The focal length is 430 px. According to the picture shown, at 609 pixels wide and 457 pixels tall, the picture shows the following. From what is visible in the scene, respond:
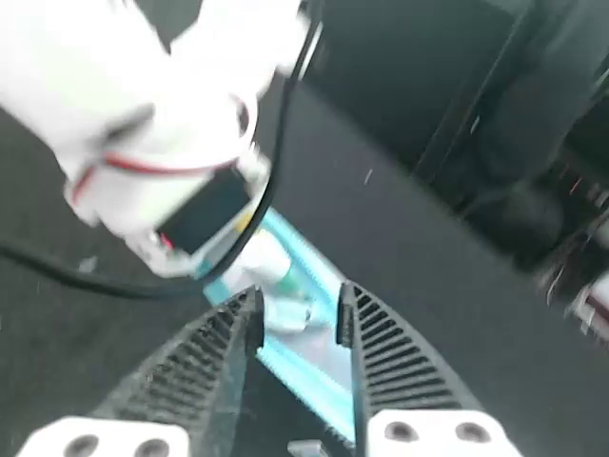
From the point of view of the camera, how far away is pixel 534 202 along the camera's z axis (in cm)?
78.8

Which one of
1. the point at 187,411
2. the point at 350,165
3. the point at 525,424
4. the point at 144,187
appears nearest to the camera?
the point at 187,411

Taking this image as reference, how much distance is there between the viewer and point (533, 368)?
371mm

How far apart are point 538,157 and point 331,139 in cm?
37.5

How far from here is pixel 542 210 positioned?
79.7cm

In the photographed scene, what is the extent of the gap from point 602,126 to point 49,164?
120.9 cm

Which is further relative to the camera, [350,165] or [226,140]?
[350,165]

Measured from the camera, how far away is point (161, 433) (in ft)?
0.244

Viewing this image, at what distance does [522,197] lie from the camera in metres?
0.777

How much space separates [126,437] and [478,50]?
57.4 cm

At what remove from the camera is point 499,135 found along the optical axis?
0.667m

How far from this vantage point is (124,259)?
1.034 feet

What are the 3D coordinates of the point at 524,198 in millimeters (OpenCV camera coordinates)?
(405, -47, 780)

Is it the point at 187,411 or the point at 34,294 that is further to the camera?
the point at 34,294

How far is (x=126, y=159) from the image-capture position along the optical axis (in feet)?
0.361

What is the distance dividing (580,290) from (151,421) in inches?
51.95

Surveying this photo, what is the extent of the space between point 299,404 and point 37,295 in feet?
0.609

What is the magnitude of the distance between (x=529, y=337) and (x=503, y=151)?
1.223ft

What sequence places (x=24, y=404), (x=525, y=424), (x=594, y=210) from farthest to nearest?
(x=594, y=210) → (x=525, y=424) → (x=24, y=404)

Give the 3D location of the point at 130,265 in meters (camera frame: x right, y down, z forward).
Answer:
(-0.122, 0.029, 0.314)

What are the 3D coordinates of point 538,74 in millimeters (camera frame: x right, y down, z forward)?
(331, -208, 600)

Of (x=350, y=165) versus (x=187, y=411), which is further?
(x=350, y=165)

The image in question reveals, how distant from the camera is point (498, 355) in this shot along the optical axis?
0.368 m
